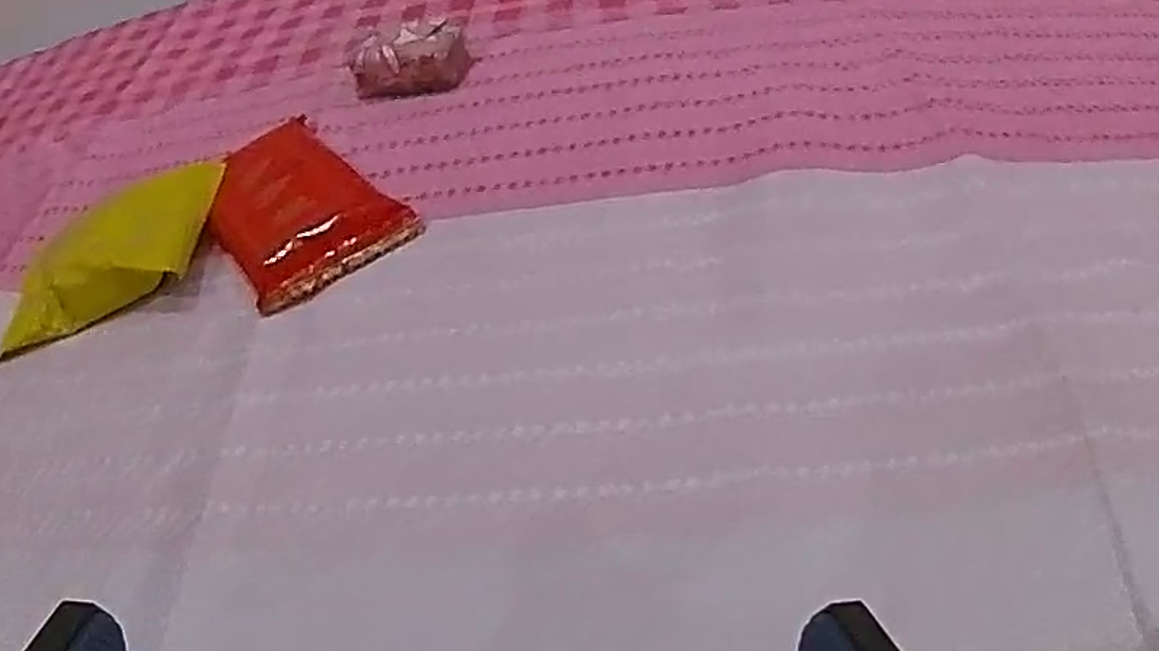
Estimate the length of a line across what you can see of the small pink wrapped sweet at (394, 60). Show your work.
Real size ≈ 5.3 cm
Edge pixels: (347, 66), (470, 51)
Apparent size = √((470 − 347)² + (66 − 51)²) = 124 px
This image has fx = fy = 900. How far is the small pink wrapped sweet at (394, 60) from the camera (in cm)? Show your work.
Depth = focal length × real size / apparent size = 900 × 5.3 / 124 = 38.5 cm
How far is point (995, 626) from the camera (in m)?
0.162
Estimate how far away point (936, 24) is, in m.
0.325
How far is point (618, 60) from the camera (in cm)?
35.6
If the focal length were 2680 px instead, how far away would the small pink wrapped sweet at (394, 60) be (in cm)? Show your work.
Depth = focal length × real size / apparent size = 2680 × 5.3 / 124 = 114.5 cm
